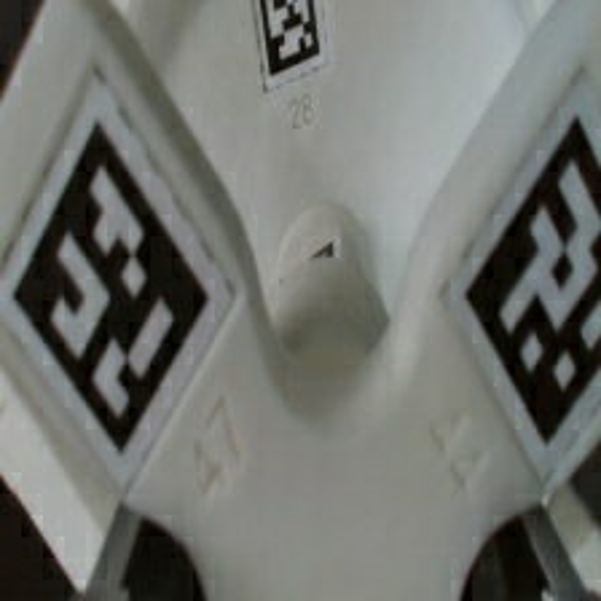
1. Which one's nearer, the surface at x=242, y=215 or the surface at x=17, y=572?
It's the surface at x=242, y=215.
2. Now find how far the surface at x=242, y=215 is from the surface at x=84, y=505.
About 9.1 cm, straight-line.
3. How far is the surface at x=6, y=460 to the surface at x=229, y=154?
It's about 11.2 cm.
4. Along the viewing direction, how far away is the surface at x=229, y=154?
Somewhere near 17.2 cm.
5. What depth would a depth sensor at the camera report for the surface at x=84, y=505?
About 17.1 cm from the camera.
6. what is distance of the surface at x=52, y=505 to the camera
Close to 17.1 cm.
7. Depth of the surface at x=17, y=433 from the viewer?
Estimated at 16.7 cm.
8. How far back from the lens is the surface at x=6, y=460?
Estimated at 16.8 cm.
